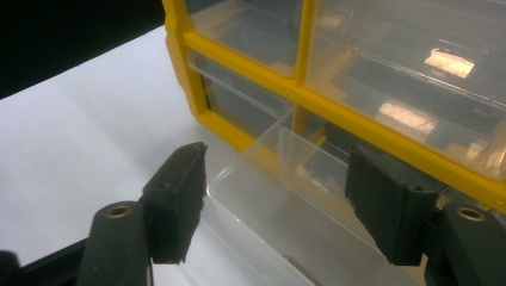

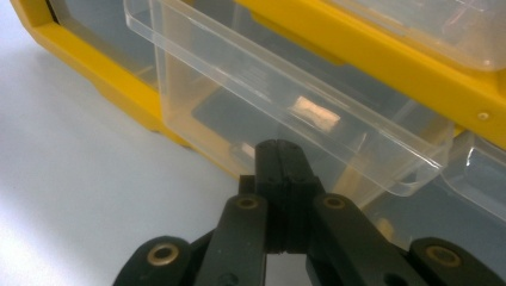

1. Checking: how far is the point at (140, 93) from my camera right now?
The distance from the camera to the point at (140, 93) is 168 millimetres.
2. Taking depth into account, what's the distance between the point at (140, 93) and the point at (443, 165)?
The Euclidean distance from the point at (140, 93) to the point at (443, 165) measures 164 millimetres.
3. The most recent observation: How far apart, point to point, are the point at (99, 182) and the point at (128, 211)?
The point at (128, 211) lies at a distance from the point at (99, 182) of about 26 millimetres.
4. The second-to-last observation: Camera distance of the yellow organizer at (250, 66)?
The yellow organizer at (250, 66) is at a depth of 194 millimetres.
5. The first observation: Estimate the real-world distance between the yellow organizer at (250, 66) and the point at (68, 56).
The actual distance between the yellow organizer at (250, 66) and the point at (68, 56) is close to 366 millimetres.
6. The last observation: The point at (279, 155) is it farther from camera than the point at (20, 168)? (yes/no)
No
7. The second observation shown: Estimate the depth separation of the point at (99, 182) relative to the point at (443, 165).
The point at (99, 182) sits deeper in the scene than the point at (443, 165), by 85 millimetres.
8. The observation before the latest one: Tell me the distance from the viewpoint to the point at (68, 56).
The depth of the point at (68, 56) is 405 millimetres.
